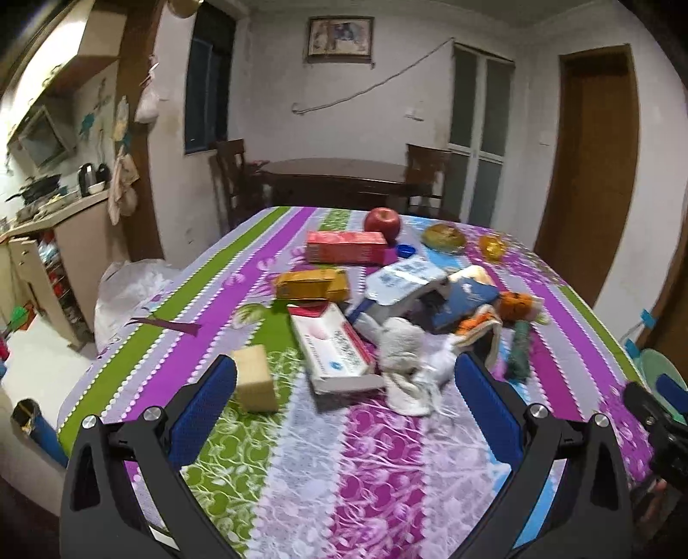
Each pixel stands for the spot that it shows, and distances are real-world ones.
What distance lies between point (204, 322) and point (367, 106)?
2387 mm

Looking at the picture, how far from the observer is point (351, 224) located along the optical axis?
63.1cm

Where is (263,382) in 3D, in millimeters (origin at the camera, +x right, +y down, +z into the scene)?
(-61, 71, 180)

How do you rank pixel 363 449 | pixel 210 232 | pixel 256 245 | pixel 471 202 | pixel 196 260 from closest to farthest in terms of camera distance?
1. pixel 363 449
2. pixel 196 260
3. pixel 256 245
4. pixel 210 232
5. pixel 471 202

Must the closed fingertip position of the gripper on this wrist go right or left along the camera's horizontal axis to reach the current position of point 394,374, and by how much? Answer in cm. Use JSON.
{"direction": "right", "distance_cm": 4.3}

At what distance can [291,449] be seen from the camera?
0.168 metres

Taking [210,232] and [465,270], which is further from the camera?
[210,232]

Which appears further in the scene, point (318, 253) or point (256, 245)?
point (256, 245)

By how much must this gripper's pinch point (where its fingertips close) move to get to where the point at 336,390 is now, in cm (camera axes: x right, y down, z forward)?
(-0.8, 4.9, 7.0)

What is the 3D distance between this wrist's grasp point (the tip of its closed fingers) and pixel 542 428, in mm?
97

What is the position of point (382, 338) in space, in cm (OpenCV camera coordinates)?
(3.3, 4.8, 23.8)

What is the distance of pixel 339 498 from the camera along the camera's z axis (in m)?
0.136

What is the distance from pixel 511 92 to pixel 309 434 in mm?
3054

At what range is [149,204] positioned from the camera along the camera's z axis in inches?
44.67

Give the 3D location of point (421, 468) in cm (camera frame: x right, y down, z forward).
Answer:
(5.6, 13.6, 15.8)

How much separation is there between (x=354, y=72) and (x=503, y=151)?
1.641 metres

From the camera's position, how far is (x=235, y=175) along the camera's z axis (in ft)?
6.181

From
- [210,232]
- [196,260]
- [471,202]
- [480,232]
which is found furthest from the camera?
[471,202]

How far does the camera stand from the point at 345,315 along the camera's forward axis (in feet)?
1.041

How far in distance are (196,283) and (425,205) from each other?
7.793 feet

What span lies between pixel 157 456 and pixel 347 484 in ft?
0.487

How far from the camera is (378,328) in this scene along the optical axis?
0.889 ft

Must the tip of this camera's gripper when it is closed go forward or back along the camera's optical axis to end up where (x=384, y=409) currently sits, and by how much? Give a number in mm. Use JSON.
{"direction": "forward", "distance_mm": 76}

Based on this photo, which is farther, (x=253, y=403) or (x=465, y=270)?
(x=465, y=270)

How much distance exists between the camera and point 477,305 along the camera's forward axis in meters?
0.286

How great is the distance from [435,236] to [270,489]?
51.3 centimetres

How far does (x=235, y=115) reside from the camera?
76.68 inches
